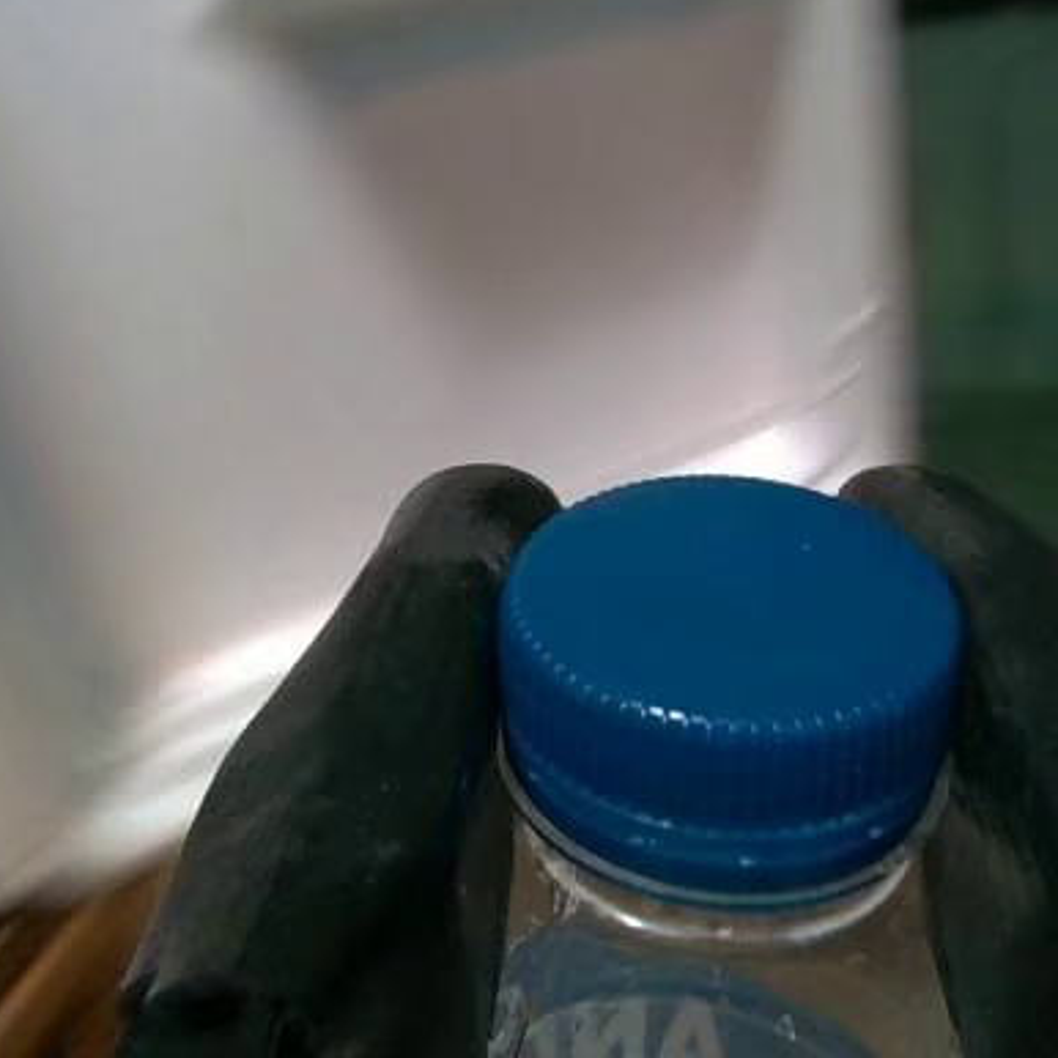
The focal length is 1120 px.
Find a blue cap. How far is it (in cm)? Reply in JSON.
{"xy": [735, 648], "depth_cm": 6.6}
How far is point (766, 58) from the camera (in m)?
0.294
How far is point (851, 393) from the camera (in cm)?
34.9
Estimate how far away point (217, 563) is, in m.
0.286
